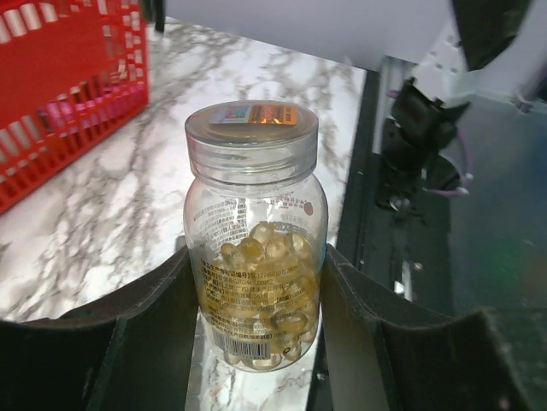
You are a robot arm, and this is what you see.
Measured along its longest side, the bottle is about 100 millimeters.
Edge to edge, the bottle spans 47 millimeters.
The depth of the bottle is 96 millimeters.
